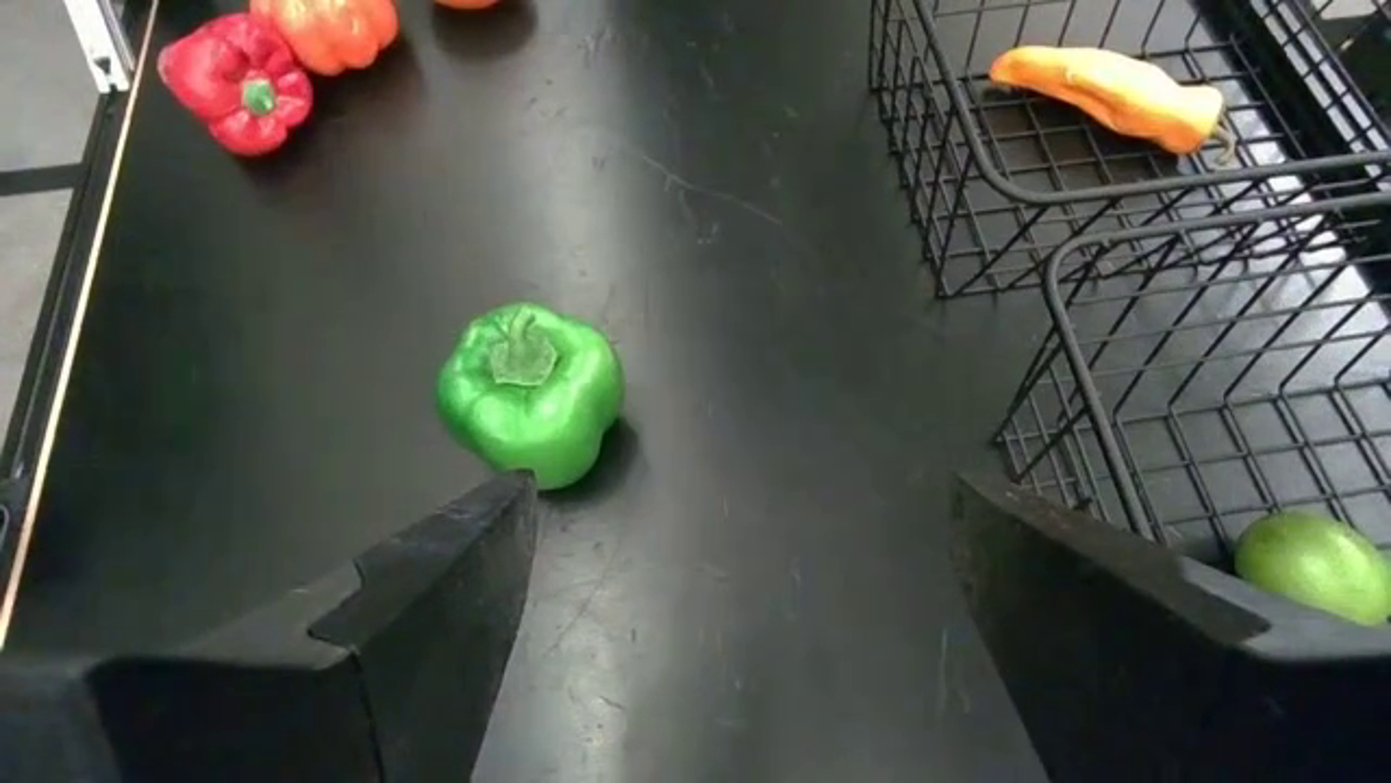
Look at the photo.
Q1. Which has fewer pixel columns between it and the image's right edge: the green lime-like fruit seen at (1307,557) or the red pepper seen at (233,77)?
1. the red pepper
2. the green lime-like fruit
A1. 2

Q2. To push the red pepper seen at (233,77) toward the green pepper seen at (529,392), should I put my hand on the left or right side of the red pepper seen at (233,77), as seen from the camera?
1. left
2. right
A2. 1

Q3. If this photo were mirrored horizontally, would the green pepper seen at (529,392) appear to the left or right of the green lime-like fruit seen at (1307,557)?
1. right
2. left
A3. 1

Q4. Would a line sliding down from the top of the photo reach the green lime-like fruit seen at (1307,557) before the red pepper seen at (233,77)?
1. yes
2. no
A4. 2

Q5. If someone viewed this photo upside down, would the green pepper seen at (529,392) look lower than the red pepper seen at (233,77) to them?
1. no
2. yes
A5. 1

